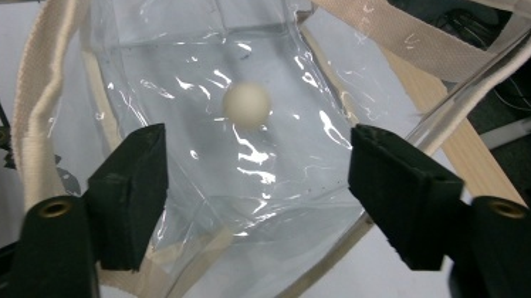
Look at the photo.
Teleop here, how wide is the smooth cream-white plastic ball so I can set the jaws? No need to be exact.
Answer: Around 2 inches.
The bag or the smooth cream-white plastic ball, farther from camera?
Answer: The bag.
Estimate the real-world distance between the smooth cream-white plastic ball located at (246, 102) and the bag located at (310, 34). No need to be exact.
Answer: Around 5 inches.
